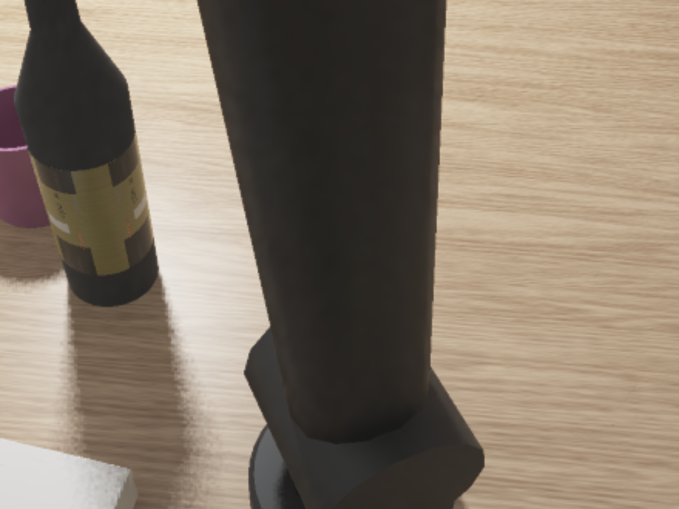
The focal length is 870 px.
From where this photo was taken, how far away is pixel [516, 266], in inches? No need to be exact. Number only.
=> 29
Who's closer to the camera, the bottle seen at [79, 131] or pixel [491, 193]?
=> bottle seen at [79, 131]
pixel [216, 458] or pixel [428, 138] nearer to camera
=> pixel [428, 138]
